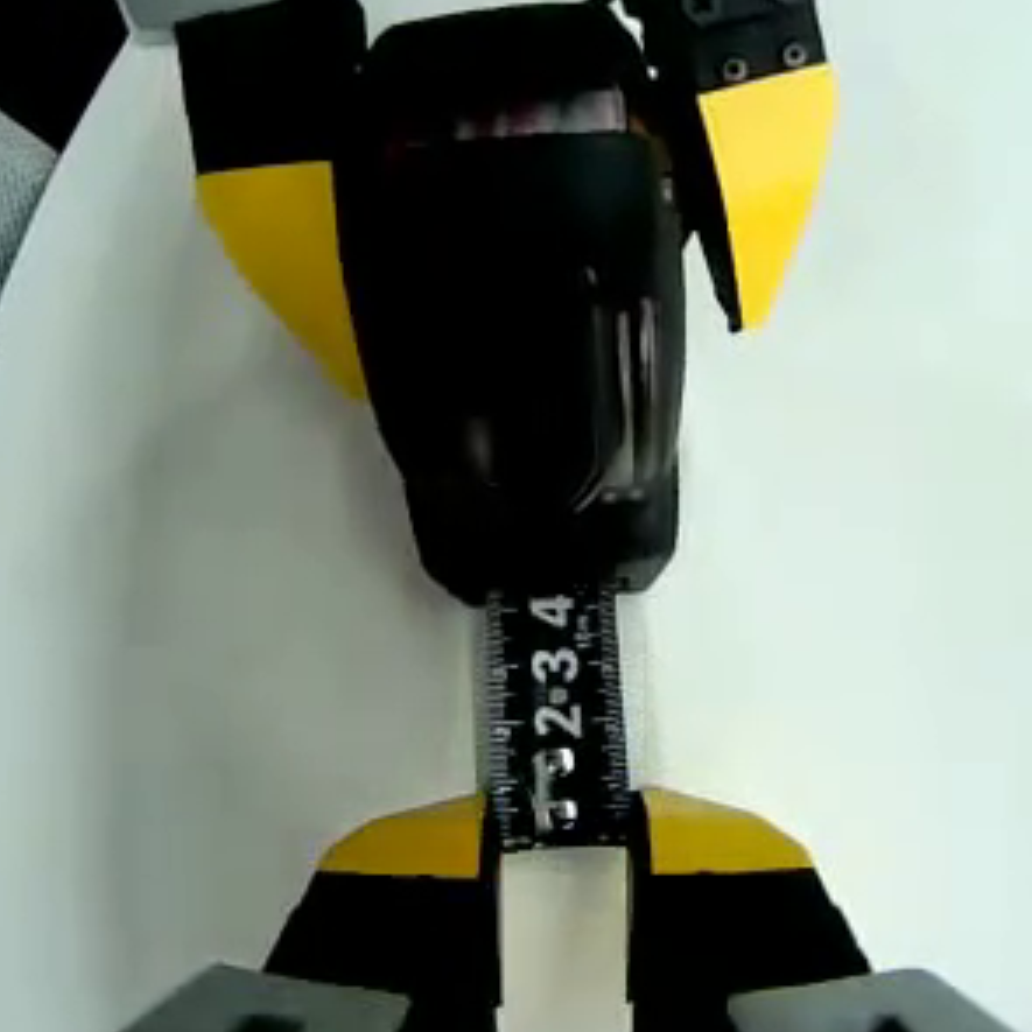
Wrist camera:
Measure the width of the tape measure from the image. Approximately 2.3 cm
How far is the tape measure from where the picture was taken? Approximately 11.9 cm
